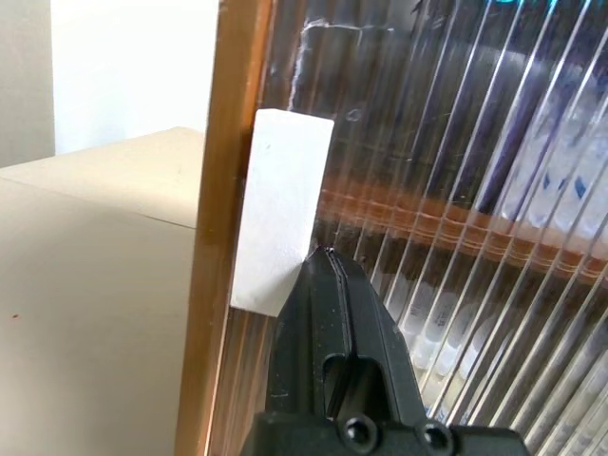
distance from camera to the white bottles @ column 552, row 180? A rough figure will do.
97 mm.
I'm trying to figure out how much farther back pixel column 505, row 273 is than pixel column 554, row 91. Any idea? A rough figure will do.
20 mm.
What's the camera's distance to pixel column 278, row 406? A rough figure will do.
64 mm.
Can you tell how far pixel column 354, row 234 is from the camera? A rough figure will do.
108 mm.
Distance of pixel column 208, row 146 from the lens? A rough figure will do.
95 mm.
Find the depth of pixel column 428, row 140. A rough figure will do.
96 mm.
Pixel column 568, row 56 closer than 200 mm to the lens?
Yes.
